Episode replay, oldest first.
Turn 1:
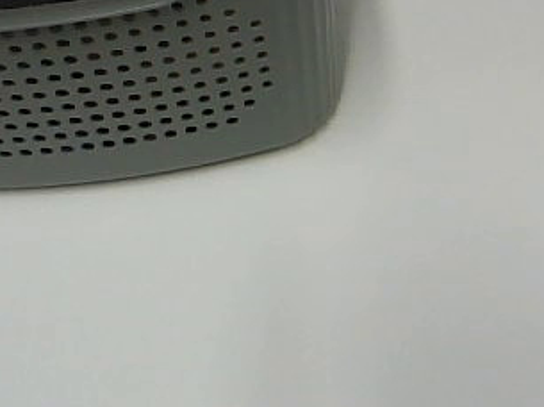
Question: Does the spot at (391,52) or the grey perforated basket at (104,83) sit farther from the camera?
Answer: the spot at (391,52)

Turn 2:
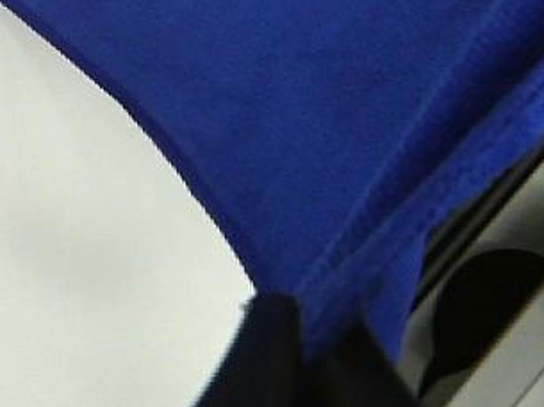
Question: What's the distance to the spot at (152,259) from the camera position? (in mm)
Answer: approximately 376 millimeters

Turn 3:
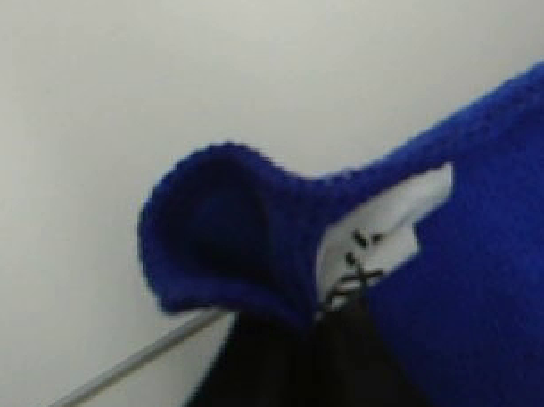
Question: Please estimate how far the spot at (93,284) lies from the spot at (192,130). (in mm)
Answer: approximately 53 millimeters

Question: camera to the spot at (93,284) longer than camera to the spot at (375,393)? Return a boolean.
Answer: true

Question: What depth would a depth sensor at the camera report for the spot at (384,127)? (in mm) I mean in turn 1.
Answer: approximately 463 millimeters

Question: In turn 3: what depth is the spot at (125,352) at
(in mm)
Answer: approximately 235 millimeters

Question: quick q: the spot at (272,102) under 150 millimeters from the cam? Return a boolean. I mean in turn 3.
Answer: false

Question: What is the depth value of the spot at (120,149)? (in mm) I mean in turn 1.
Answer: approximately 435 millimeters

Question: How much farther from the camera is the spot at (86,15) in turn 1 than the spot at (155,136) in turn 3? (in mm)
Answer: 94 millimeters

